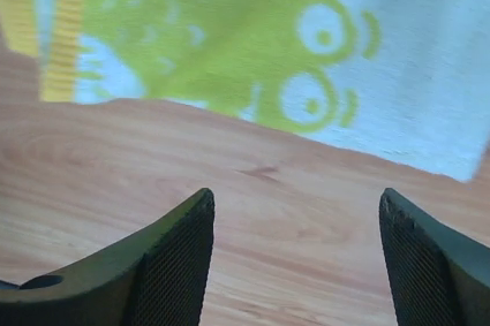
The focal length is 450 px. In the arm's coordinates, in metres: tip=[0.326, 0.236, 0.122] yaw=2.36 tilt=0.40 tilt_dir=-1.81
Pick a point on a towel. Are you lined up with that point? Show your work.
Towel: at (355, 8)
Where the gripper would land: (337, 90)
Offset right in the image ≈ 0.007 m
Offset up in the image ≈ 0.042 m
Image right, in the arm's axes = (cos(yaw), sin(yaw)) = (cos(2.36), sin(2.36)) = (-0.710, 0.704)
Image up, in the arm's axes = (-sin(yaw), cos(yaw)) = (-0.704, -0.710)
Move = offset right * image right + offset up * image up = 0.007 * (-0.710, 0.704) + 0.042 * (-0.704, -0.710) = (-0.035, -0.025) m
New position = tip + move = (0.326, 0.236) + (-0.035, -0.025) = (0.291, 0.211) m
Distance to move = sqrt((-0.035)^2 + (-0.025)^2) = 0.043 m
Lined up (within 0.02 m)? 0.043 >= 0.02, so no
